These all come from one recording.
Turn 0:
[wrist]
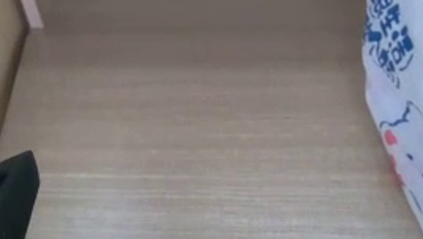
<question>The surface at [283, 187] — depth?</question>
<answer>45.7 cm</answer>
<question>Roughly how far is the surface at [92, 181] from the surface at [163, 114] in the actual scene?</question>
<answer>9.8 cm</answer>
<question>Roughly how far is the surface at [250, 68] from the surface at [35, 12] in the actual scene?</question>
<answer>23.5 cm</answer>
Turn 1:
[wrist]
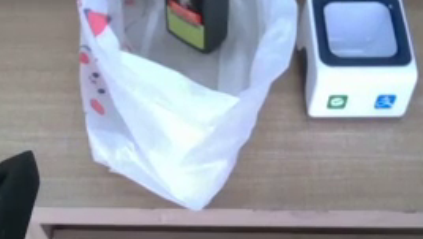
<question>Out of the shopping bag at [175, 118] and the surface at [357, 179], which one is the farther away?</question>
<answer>The surface at [357, 179]</answer>
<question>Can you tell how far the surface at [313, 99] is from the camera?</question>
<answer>48.9 cm</answer>
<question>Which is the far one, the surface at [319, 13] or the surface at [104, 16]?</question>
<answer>The surface at [319, 13]</answer>
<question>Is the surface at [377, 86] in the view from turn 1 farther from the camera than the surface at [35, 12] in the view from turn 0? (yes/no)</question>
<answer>No</answer>
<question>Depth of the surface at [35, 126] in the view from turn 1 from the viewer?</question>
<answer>49.2 cm</answer>
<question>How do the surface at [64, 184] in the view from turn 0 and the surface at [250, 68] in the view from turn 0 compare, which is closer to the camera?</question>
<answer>The surface at [64, 184] in the view from turn 0</answer>
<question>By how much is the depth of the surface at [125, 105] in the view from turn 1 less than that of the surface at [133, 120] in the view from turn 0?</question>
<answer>10.3 cm</answer>
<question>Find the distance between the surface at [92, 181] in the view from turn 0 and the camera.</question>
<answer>45.3 cm</answer>
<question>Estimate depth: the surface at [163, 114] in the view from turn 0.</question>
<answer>50.6 cm</answer>
